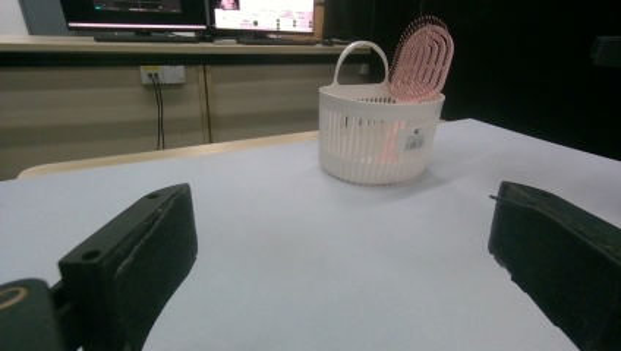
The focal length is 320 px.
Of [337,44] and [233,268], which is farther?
[337,44]

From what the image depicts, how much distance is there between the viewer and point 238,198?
337 mm

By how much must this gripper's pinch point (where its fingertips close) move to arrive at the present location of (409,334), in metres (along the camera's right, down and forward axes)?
(0.052, 0.092, 0.084)

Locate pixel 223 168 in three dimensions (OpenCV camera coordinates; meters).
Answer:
(-0.111, -0.009, 0.400)

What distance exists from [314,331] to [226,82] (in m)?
1.44

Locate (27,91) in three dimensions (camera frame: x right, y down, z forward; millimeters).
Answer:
(-1013, -301, 1124)

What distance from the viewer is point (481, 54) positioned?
112.3 cm

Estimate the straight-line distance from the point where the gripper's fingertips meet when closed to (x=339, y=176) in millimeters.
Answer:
275

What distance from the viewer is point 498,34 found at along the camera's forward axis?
104.5 cm

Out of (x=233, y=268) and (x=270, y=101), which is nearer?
(x=233, y=268)

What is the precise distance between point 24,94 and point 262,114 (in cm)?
92.1

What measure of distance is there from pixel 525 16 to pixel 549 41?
118mm

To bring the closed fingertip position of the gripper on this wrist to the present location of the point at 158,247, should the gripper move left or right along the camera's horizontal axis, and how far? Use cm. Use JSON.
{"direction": "left", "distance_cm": 4.4}

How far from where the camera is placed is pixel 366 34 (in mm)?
1798

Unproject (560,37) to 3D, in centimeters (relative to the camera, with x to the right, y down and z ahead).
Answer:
(68.4, -38.2, 86.7)

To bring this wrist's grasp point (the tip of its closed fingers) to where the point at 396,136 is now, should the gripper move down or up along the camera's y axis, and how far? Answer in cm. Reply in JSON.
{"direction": "up", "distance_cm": 5.0}

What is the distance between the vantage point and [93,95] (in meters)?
1.22

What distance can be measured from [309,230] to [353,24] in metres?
1.90

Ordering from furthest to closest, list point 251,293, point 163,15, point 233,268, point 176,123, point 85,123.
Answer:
point 163,15 → point 176,123 → point 85,123 → point 233,268 → point 251,293

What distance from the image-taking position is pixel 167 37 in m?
1.52

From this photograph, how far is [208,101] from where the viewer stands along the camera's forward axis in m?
1.47

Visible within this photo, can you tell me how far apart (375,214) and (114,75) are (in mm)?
1296

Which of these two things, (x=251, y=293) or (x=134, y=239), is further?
(x=251, y=293)

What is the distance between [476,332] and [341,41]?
6.499ft

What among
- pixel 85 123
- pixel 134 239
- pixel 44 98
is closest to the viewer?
pixel 134 239

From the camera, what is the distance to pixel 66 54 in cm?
111.6

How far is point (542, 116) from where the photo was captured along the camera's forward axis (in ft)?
3.07
